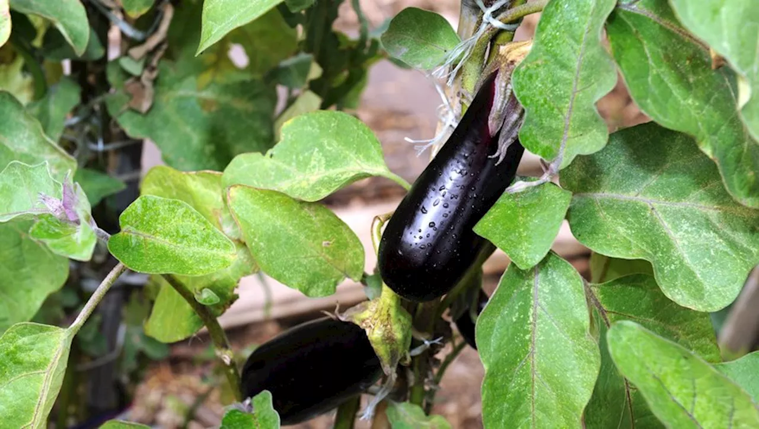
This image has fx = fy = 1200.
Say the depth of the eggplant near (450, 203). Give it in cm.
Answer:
81 cm
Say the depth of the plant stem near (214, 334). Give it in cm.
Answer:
92 cm
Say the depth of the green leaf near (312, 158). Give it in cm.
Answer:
90 cm
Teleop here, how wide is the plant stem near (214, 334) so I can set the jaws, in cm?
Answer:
1 cm
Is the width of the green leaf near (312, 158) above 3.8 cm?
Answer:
yes
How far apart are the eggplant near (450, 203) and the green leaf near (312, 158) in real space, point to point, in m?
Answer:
0.14 m
